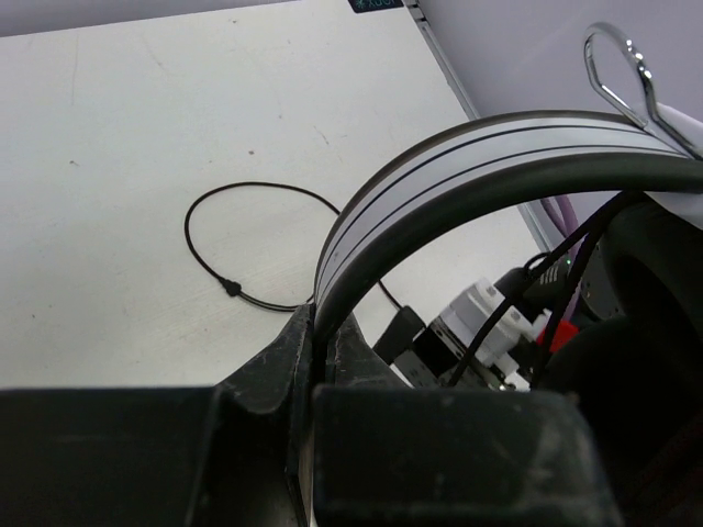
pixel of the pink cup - No pink cup in view.
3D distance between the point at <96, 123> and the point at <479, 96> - 625mm.
